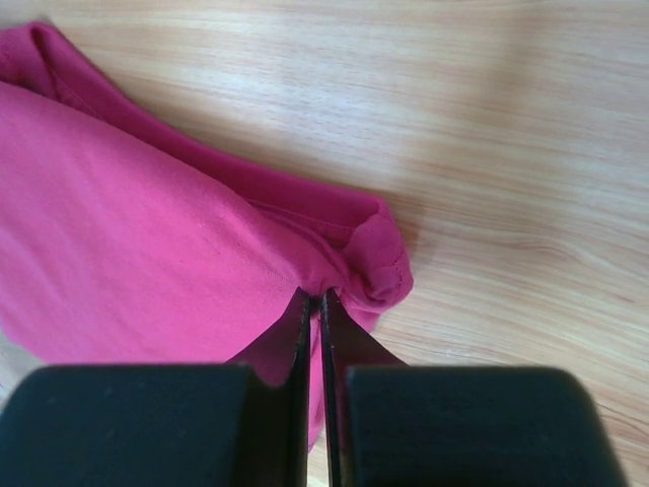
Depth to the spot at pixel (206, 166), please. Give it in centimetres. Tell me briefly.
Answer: Along the camera's viewing axis, the spot at pixel (206, 166) is 16.7 cm out.
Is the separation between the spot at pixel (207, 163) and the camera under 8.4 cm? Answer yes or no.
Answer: no
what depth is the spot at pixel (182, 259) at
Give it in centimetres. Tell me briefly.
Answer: The depth of the spot at pixel (182, 259) is 18.0 cm.
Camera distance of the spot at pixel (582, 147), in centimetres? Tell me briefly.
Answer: The distance between the lens and the spot at pixel (582, 147) is 11.7 cm.
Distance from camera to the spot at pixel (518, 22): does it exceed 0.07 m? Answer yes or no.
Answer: yes
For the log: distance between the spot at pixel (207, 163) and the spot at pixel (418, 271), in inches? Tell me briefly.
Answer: From the spot at pixel (207, 163) to the spot at pixel (418, 271) it is 3.9 in.
